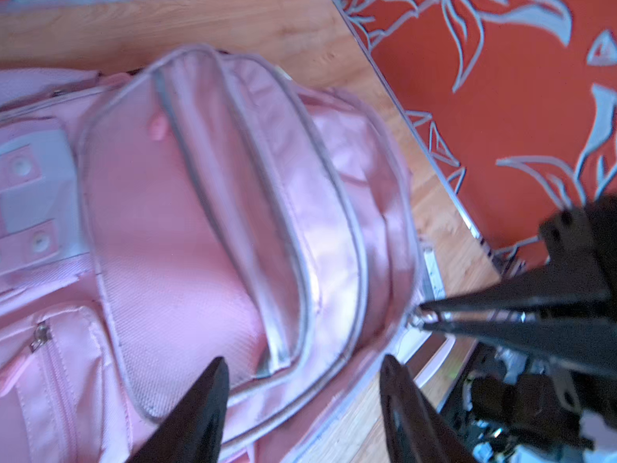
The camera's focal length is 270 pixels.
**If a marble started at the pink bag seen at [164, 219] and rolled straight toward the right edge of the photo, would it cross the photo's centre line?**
Yes

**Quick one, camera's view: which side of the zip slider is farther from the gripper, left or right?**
Left

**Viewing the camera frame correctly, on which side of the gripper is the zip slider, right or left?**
Left

